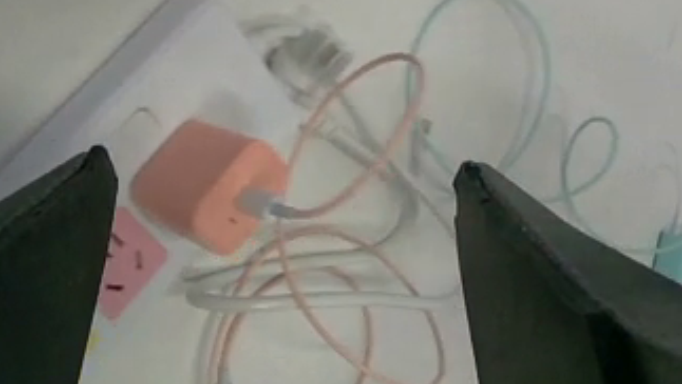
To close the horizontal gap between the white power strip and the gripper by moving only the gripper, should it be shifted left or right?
left

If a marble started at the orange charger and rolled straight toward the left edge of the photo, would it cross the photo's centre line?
no

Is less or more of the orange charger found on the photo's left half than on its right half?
more

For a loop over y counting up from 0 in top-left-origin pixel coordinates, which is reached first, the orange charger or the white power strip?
the white power strip

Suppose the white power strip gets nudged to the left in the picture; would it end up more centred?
no

